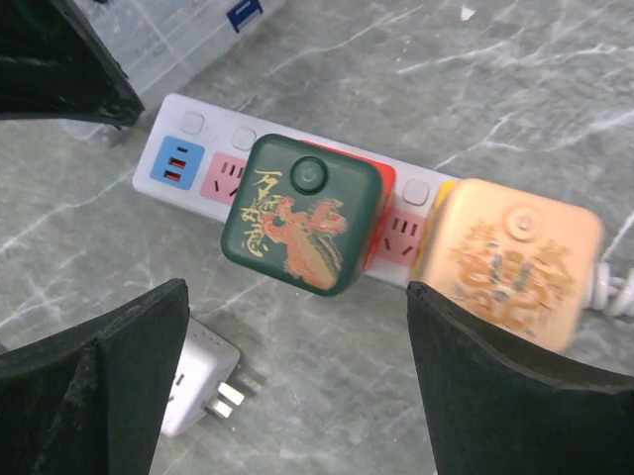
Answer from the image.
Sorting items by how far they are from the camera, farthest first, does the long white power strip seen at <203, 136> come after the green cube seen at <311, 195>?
no
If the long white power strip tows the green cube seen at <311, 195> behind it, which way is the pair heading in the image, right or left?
left
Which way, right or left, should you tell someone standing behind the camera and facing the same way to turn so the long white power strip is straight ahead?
left
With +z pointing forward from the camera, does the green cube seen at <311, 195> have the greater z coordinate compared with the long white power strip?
no
